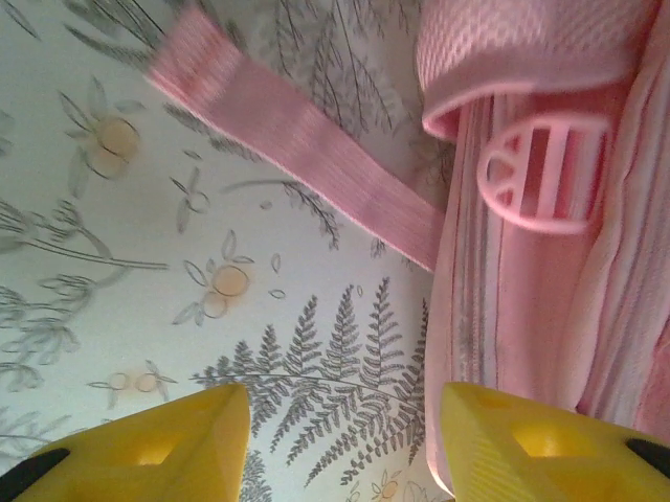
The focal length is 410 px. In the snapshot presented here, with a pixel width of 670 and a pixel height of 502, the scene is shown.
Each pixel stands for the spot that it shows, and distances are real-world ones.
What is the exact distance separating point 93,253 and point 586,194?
0.146 meters

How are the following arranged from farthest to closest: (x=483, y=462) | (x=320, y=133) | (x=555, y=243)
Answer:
(x=320, y=133), (x=555, y=243), (x=483, y=462)

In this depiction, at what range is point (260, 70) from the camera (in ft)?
0.440

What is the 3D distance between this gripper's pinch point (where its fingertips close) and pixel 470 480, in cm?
3.0

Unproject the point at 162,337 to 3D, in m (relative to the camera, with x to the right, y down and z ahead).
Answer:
(-0.059, 0.029, 0.136)

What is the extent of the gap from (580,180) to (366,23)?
0.095m

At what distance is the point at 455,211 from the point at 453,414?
8.3 cm

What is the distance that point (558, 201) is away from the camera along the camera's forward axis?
0.120 m

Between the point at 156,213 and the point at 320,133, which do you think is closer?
the point at 156,213

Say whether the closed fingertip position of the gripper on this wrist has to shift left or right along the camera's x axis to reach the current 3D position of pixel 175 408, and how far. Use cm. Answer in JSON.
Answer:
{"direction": "left", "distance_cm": 3.3}

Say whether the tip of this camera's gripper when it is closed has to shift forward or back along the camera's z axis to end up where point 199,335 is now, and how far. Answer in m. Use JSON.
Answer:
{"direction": "forward", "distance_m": 0.049}

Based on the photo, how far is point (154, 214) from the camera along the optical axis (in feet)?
0.414

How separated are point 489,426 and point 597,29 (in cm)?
10.3

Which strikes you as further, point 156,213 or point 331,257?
point 331,257

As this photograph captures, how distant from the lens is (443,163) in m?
0.188

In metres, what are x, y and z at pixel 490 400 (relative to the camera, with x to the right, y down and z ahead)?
(0.030, 0.029, 0.080)

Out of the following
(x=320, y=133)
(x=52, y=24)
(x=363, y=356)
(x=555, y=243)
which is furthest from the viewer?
(x=363, y=356)

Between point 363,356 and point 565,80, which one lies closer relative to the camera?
point 565,80

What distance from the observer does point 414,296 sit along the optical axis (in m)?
0.195

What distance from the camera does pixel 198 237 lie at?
13.5 centimetres

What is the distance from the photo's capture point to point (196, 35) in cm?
12.1

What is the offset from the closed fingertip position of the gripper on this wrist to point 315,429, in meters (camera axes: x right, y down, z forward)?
(-0.012, 0.045, 0.088)

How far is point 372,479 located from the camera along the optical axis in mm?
210

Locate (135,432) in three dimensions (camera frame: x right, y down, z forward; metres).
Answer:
(-0.036, 0.032, 0.071)

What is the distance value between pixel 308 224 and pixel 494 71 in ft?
0.266

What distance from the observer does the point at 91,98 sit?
111 mm
